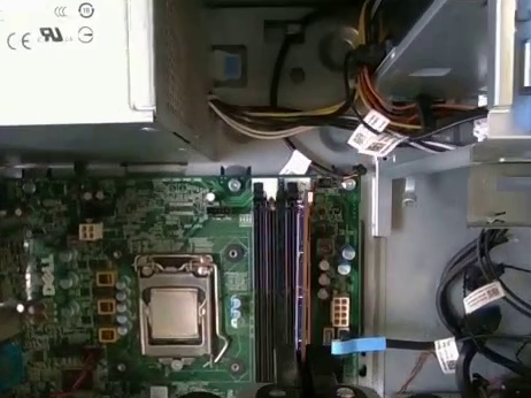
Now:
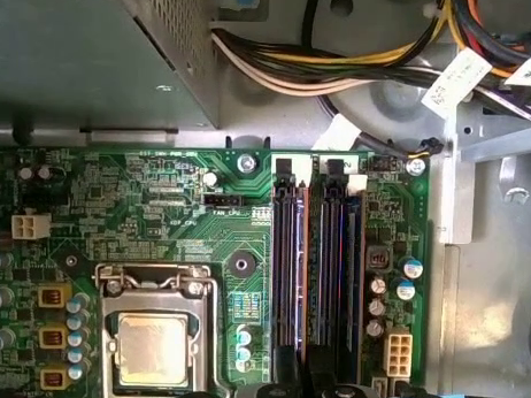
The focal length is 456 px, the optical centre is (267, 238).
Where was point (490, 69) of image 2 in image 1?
[389, 122]
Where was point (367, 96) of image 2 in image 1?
[316, 135]
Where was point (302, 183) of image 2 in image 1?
[271, 198]
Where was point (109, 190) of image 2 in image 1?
[142, 205]
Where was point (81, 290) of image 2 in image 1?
[124, 274]
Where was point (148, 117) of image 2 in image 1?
[166, 155]
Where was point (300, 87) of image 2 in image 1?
[270, 134]
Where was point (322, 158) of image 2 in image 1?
[285, 180]
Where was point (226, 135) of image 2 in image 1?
[221, 165]
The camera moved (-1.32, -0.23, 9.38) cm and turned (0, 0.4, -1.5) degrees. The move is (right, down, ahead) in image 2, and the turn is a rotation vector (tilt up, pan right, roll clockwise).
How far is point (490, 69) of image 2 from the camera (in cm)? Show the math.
Match in image 1: (389, 122)
Lens distortion: small
Without the rotation = (389, 122) rotated by (0, -0.4, 1.5) degrees = (389, 125)
Disparity in x = 389 - 490 = -101 px
Pixels from centre = 389 - 267 = 122 px
Depth = (focal length × move right - pixels from centre × move ahead) / disparity = (456 × (-1.32) - 122 × 9.38) / (-101) = (-601.92 - 1144.36) / (-101) = -1746.28 / (-101) = 17.3 cm
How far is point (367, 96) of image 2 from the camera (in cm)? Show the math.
Match in image 1: (316, 135)
Lens distortion: small
Without the rotation = (316, 135) rotated by (0, -0.4, 1.5) degrees = (315, 136)
Disparity in x = 315 - 367 = -52 px
Pixels from centre = 315 - 267 = 48 px
Depth = (focal length × move right - pixels from centre × move ahead) / disparity = (456 × (-1.32) - 48 × 9.38) / (-52) = (-601.92 - 450.24) / (-52) = -1052.16 / (-52) = 20.2 cm
